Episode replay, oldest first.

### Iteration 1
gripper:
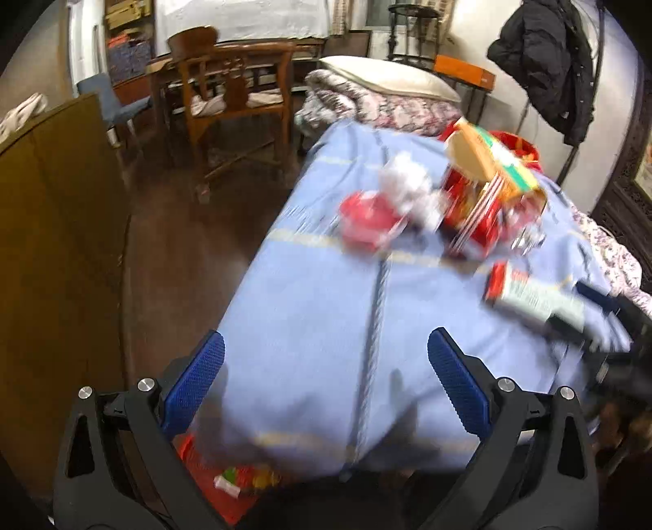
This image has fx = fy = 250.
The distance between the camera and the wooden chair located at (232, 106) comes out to 30.8 in.
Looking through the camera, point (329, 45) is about 87.6 in away.

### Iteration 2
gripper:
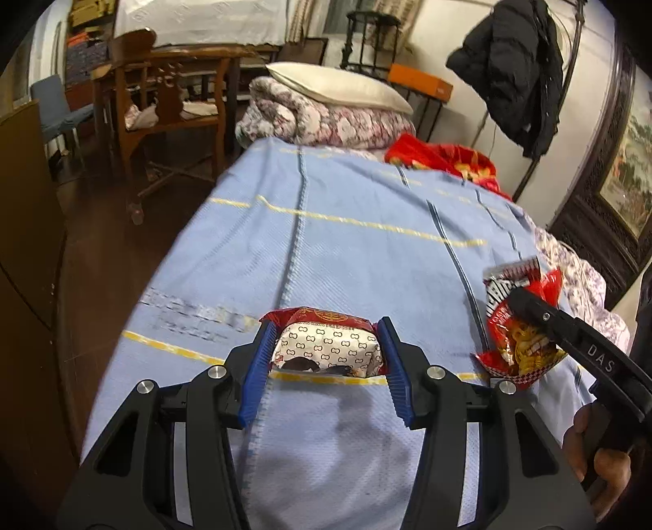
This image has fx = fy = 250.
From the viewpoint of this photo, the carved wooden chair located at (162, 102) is 22.7 in away.
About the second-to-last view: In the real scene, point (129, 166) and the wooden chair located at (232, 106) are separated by 50.9 in, point to point.

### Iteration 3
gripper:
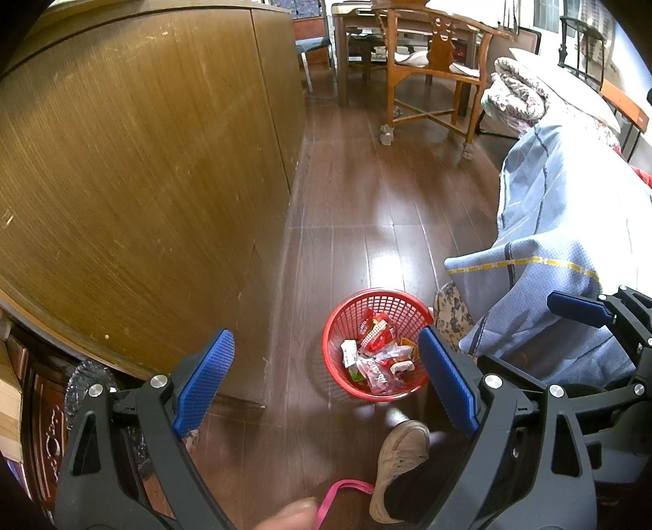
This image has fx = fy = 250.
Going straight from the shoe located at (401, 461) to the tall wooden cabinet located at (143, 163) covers 23.0 in.
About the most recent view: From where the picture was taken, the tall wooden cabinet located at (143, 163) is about 6.5 in away.
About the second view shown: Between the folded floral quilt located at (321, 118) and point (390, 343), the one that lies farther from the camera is the folded floral quilt located at (321, 118).
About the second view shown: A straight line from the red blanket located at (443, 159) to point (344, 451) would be 42.7 in long.
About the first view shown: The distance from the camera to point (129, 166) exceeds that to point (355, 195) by 45.8 in.
